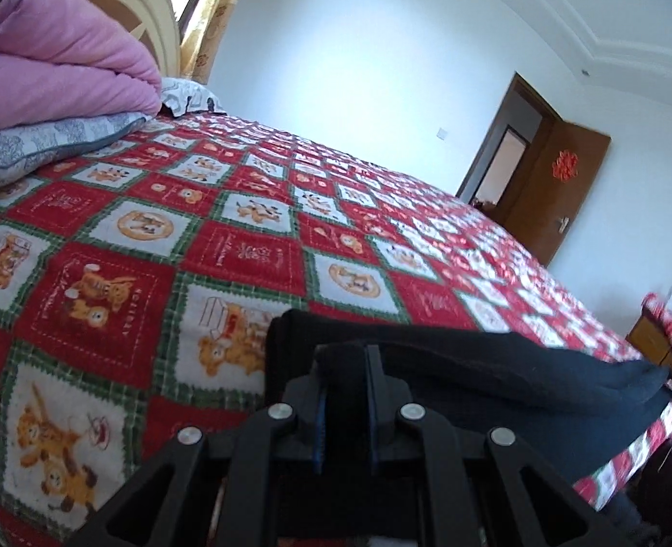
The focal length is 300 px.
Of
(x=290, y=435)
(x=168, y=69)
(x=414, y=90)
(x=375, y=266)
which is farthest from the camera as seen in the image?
(x=414, y=90)

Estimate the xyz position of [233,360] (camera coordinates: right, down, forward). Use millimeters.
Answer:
(-56, 47, 150)

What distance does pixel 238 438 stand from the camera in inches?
2.47

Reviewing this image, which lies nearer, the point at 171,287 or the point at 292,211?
the point at 171,287

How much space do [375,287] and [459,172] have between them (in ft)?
8.882

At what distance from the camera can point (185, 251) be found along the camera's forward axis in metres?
0.205

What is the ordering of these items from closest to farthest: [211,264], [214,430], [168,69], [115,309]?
[214,430] → [115,309] → [211,264] → [168,69]

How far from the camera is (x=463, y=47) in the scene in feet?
6.101

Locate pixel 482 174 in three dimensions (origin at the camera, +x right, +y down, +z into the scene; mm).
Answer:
(2339, -1605, 4177)

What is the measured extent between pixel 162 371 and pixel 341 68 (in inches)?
94.74

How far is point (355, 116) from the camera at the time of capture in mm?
2132

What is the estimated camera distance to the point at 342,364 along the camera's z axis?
9.8cm

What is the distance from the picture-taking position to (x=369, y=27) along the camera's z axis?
1.720 metres

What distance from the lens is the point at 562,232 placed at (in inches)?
85.71

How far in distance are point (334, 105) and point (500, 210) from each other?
7.226 ft

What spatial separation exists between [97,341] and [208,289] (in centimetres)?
8.4

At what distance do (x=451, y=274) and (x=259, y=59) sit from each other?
2.206 meters

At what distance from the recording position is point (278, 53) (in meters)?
1.743

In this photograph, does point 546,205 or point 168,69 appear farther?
point 546,205

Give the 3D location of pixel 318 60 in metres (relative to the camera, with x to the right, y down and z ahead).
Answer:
(-0.149, -1.614, 1.832)

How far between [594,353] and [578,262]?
237.0cm

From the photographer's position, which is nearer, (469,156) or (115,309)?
(115,309)

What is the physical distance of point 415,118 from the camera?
7.246ft
